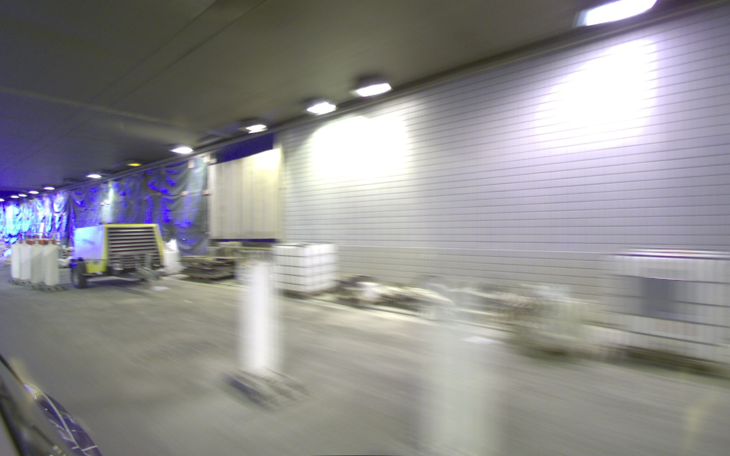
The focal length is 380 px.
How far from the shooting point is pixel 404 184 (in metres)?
7.95

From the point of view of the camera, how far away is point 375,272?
27.6ft

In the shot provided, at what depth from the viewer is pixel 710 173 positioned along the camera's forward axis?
4.86m

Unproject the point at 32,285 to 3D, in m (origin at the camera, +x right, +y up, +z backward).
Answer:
(-9.01, -1.58, -10.47)

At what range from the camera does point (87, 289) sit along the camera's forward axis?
10079 millimetres

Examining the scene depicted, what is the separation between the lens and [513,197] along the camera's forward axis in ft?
21.2

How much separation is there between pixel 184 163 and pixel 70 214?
45.3ft

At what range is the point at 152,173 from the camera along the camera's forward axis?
53.0 feet

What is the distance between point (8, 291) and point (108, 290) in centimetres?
298

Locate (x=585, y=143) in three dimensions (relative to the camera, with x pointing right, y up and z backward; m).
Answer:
(3.45, 1.24, -5.78)

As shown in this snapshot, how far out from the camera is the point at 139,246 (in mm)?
10345

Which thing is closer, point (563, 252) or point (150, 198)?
point (563, 252)

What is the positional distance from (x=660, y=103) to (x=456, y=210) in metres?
3.34

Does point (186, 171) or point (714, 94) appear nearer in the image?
point (714, 94)

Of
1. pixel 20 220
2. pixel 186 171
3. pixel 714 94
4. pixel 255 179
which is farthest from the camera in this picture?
pixel 20 220

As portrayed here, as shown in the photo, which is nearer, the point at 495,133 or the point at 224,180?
the point at 495,133

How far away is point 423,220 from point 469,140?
1759 millimetres

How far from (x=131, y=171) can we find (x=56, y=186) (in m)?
10.7

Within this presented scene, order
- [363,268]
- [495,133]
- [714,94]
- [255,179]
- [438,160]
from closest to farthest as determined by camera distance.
[714,94] → [495,133] → [438,160] → [363,268] → [255,179]

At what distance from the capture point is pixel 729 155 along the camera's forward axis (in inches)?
187

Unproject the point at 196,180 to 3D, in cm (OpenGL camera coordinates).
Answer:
(-592, 164, -1378)

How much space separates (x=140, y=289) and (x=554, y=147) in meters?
9.93

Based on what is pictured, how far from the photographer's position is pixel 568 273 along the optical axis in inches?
230
